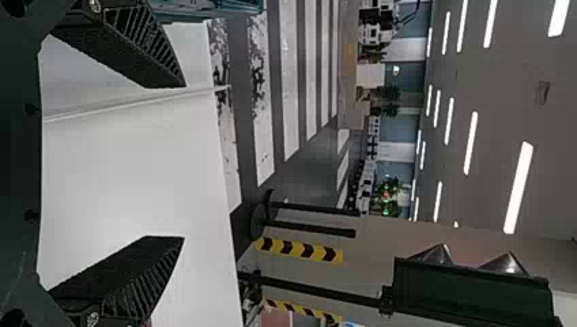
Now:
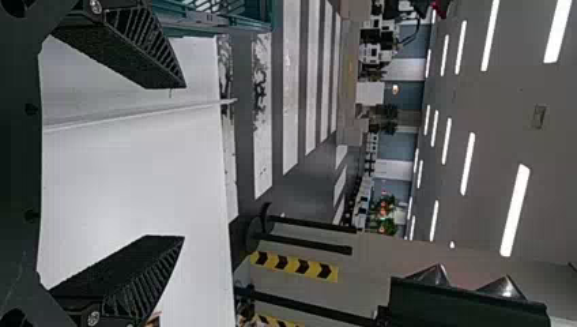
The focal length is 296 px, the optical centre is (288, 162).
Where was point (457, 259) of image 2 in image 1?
[461, 238]
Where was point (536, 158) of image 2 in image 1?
[541, 136]
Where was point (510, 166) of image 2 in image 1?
[514, 145]
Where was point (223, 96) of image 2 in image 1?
[220, 82]
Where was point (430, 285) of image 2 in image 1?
[435, 264]
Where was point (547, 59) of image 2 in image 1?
[551, 32]
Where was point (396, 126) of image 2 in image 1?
[398, 107]
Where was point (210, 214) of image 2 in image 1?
[210, 202]
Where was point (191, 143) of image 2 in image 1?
[186, 132]
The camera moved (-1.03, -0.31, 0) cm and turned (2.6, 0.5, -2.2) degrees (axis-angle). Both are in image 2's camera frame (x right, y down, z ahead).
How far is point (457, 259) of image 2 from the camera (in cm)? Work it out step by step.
In image 1: (461, 238)
Lens distortion: small
With the camera's turn undone = (461, 238) rotated by (-2.6, -0.5, 2.2) degrees = (457, 259)
Disparity in x = 457 - 457 = 0 px, too small to triangulate
Depth ≈ 260.7 cm
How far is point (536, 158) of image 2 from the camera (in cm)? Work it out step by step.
In image 1: (541, 136)
Lens distortion: small
With the camera's turn undone = (541, 136) rotated by (-2.6, -0.5, 2.2) degrees = (537, 159)
Disparity in x = 537 - 536 = 1 px, too small to triangulate
Depth ≈ 324.1 cm
